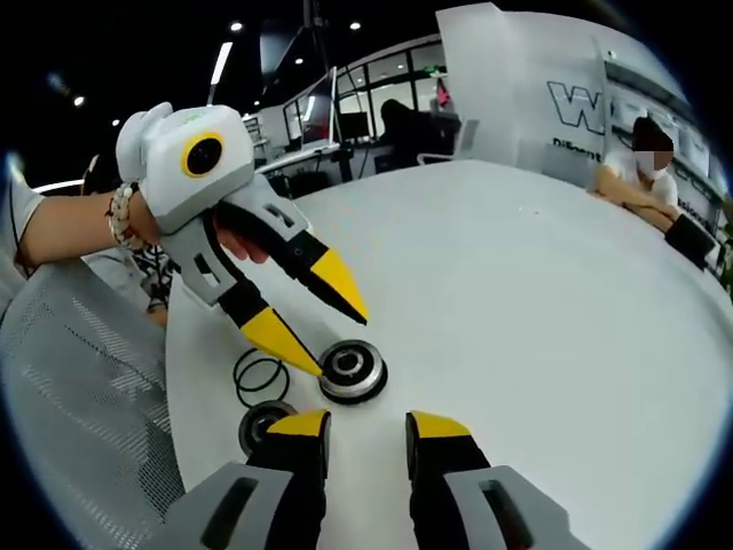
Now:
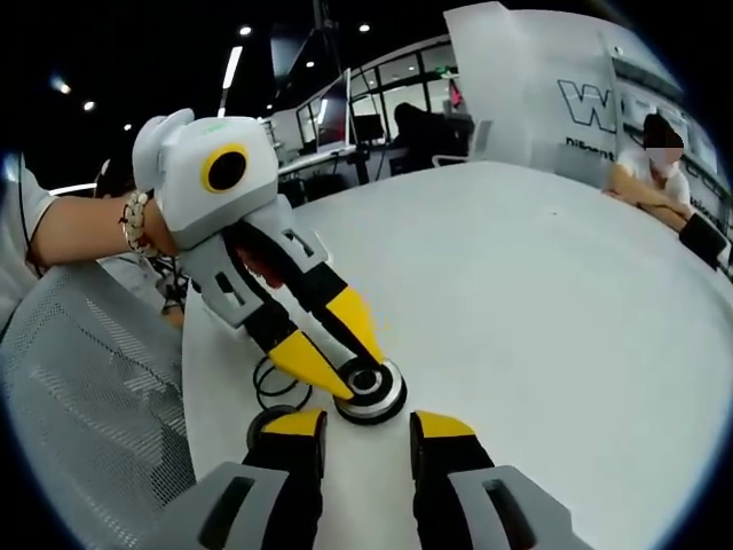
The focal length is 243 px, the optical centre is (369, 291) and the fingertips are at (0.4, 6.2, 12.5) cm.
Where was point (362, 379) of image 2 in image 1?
[345, 361]
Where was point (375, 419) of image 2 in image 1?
[356, 399]
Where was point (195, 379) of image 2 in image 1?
[178, 377]
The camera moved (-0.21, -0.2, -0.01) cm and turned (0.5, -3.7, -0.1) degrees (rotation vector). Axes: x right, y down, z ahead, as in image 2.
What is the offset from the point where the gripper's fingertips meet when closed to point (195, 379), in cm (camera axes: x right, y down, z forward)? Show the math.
In image 1: (178, 377)
Lens distortion: too large to triangulate
Depth ≈ 16.6 cm
Right of the camera ≈ -15.6 cm
Down from the camera ≈ 7.9 cm
From the fingertips = (right, down, depth) − fingertips = (-15.6, 7.9, 16.6) − (0.4, 6.2, 12.5) = (-16.0, 1.7, 4.1) cm
Between the fingers? no
